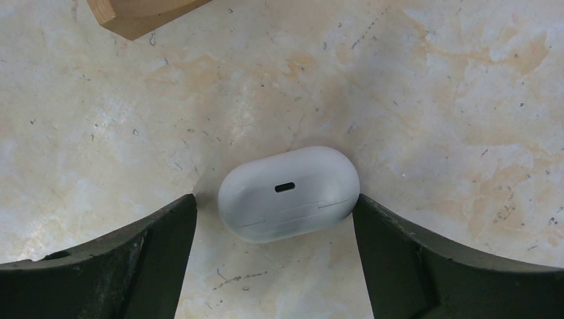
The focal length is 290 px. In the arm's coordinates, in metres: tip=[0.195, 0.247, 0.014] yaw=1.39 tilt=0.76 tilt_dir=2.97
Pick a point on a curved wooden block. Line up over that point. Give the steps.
Curved wooden block: pixel (130, 16)
Spot straight below the gripper: (274, 201)
Offset right in the image ≈ -0.060 m
Offset up in the image ≈ 0.084 m
Image right, in the arm's axes = (cos(yaw), sin(yaw)) = (cos(1.39), sin(1.39)) = (0.180, 0.984)
Image up, in the arm's axes = (-sin(yaw), cos(yaw)) = (-0.984, 0.180)
Move = offset right · image right + offset up · image up = -0.060 · (0.180, 0.984) + 0.084 · (-0.984, 0.180) = (-0.093, -0.044) m
New position = tip + move = (0.195, 0.247) + (-0.093, -0.044) = (0.102, 0.203) m
Length of the move = √((-0.093)² + (-0.044)²) = 0.103 m
Lined up already (within 0.02 m)? 0.103 ≥ 0.02, so no
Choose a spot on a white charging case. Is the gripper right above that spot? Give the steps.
White charging case: pixel (288, 194)
Spot straight below the gripper: (274, 201)
Offset right in the image ≈ 0.007 m
Offset up in the image ≈ 0.008 m
Image right, in the arm's axes = (cos(yaw), sin(yaw)) = (cos(1.39), sin(1.39)) = (0.180, 0.984)
Image up, in the arm's axes = (-sin(yaw), cos(yaw)) = (-0.984, 0.180)
Move = offset right · image right + offset up · image up = 0.007 · (0.180, 0.984) + 0.008 · (-0.984, 0.180) = (-0.007, 0.008) m
New position = tip + move = (0.195, 0.247) + (-0.007, 0.008) = (0.188, 0.255) m
Length of the move = √((-0.007)² + 0.008²) = 0.011 m
Lined up (within 0.02 m)? 0.011 < 0.02, so yes
